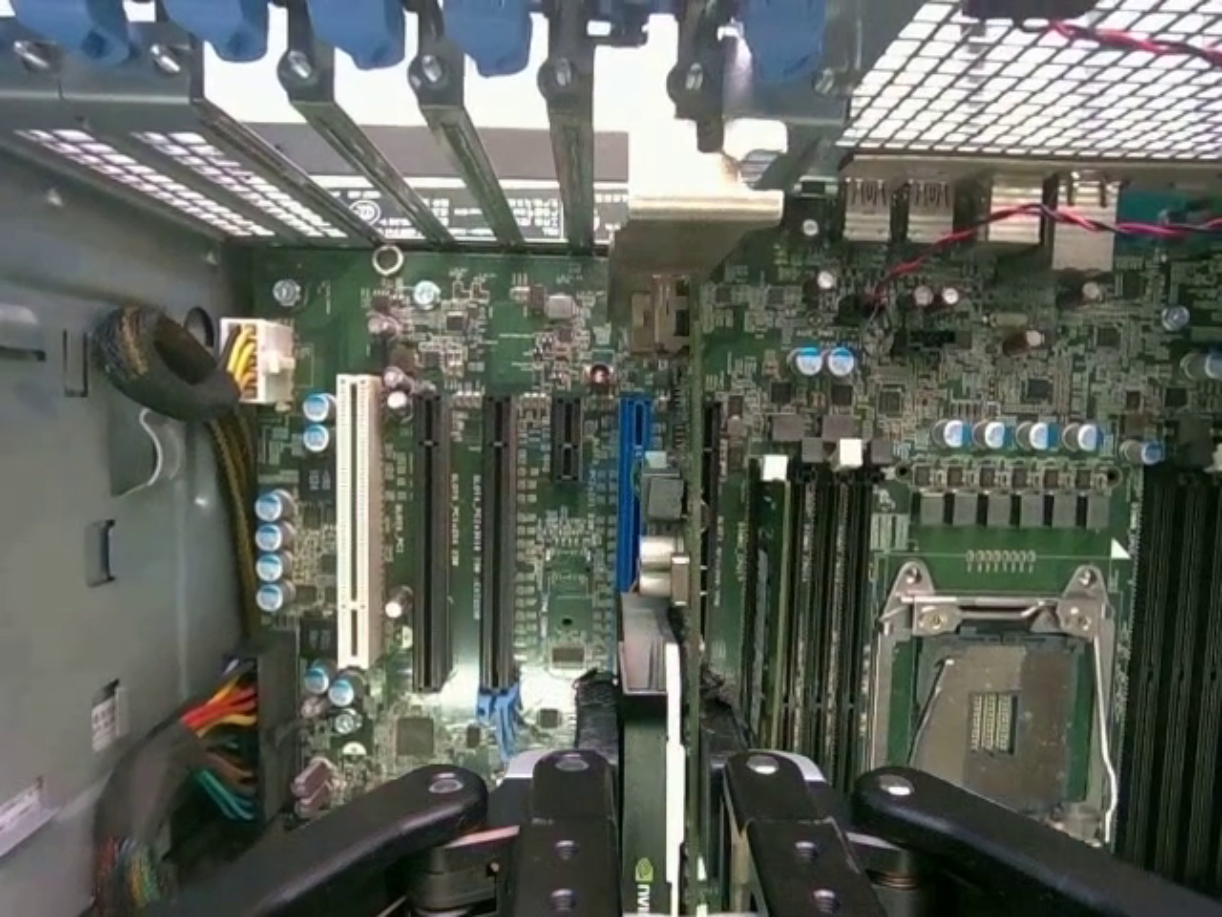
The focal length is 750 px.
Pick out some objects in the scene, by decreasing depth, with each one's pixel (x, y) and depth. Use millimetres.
green computer motherboard: [911, 514], 231 mm
black cable: [237, 476], 222 mm
black cable: [239, 425], 216 mm
multicolored cable bundle: [218, 723], 197 mm
multicolored cable bundle: [128, 875], 165 mm
black cable: [147, 356], 164 mm
red wire: [1070, 31], 116 mm

